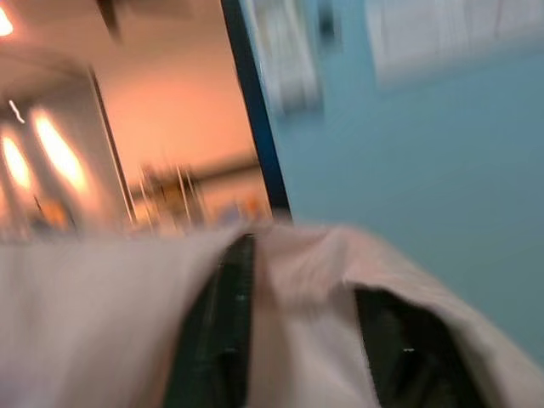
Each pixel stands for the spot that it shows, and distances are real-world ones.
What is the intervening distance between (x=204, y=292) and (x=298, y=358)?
1.81 inches

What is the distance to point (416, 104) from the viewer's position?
1.223 ft

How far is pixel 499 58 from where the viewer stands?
1.144 ft

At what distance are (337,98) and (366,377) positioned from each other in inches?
13.48

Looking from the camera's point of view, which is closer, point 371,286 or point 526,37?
point 371,286

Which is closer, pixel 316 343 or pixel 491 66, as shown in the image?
pixel 316 343

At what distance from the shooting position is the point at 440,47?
1.182ft

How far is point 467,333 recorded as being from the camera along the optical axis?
0.271 ft

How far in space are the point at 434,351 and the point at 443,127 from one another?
0.351 m

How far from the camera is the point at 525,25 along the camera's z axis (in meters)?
0.341

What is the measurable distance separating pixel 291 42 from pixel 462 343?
0.384 m

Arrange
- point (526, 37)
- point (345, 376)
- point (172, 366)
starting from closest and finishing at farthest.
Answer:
point (172, 366)
point (345, 376)
point (526, 37)

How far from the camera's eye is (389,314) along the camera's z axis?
8.1 centimetres

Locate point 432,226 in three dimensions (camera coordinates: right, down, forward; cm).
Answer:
(17.8, 3.0, 38.3)

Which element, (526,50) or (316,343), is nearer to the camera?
(316,343)

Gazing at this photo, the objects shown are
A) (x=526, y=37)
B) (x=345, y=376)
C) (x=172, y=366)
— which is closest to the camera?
(x=172, y=366)

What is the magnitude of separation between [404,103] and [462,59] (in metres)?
0.070

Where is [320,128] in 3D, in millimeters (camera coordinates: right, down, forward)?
(55, -82, 401)

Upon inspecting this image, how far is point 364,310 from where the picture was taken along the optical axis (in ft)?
0.292

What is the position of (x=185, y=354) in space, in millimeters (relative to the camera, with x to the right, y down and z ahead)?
(-17, 31, 69)

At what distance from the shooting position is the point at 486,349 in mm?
84

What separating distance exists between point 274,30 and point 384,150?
188 millimetres

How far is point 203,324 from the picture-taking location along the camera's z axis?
0.243 ft
